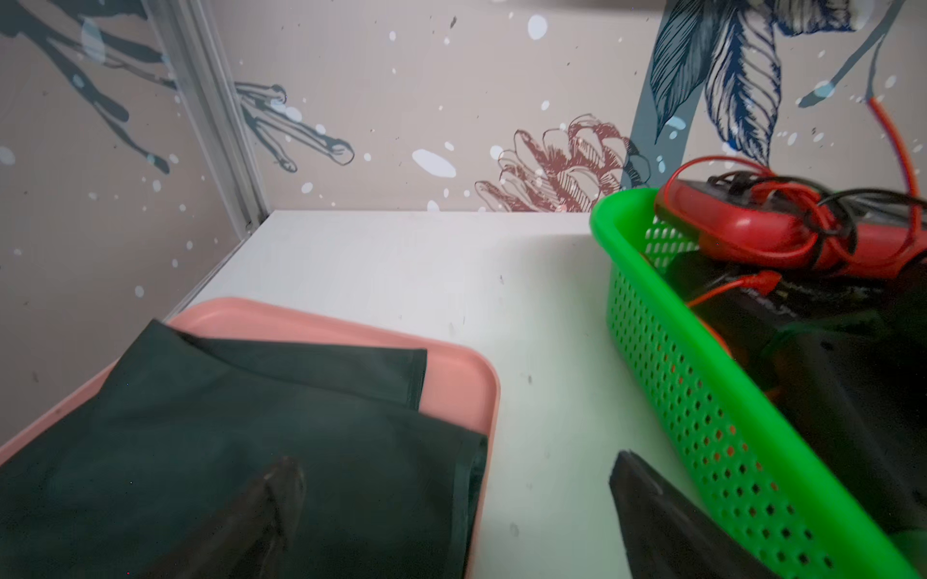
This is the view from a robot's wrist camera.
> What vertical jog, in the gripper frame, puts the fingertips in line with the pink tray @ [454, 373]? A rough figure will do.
7cm down
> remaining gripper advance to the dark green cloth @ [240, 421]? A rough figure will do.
7cm
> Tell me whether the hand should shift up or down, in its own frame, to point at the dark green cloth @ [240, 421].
down
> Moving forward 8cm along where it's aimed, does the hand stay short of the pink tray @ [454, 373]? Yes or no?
yes
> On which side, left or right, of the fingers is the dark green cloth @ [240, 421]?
left
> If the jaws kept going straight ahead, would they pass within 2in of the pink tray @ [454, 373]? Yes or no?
no
